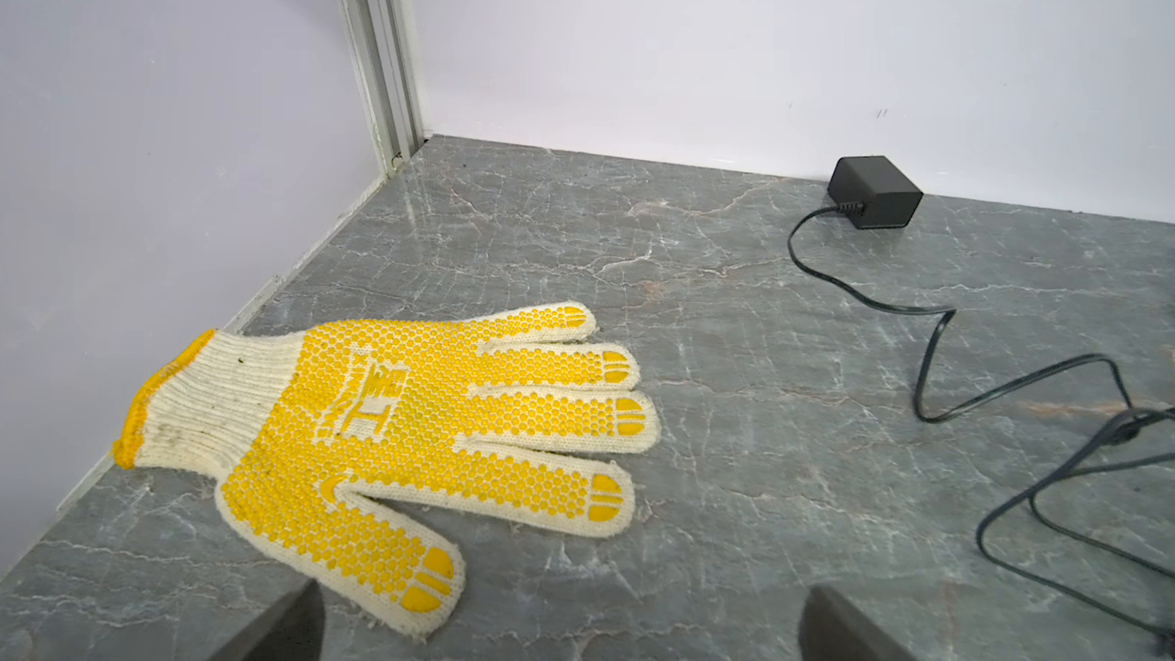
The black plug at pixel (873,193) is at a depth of 32 cm.
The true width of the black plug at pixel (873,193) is 6 cm.
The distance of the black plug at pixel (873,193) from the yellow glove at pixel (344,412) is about 34 cm.
